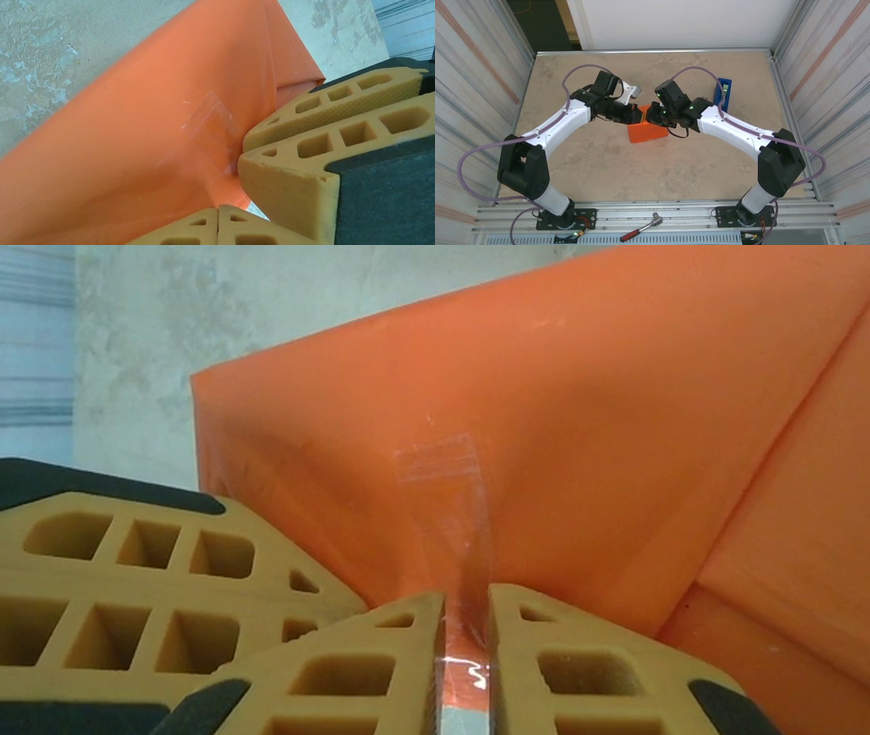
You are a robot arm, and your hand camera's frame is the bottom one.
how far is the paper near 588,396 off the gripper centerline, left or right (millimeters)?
16 mm to the right
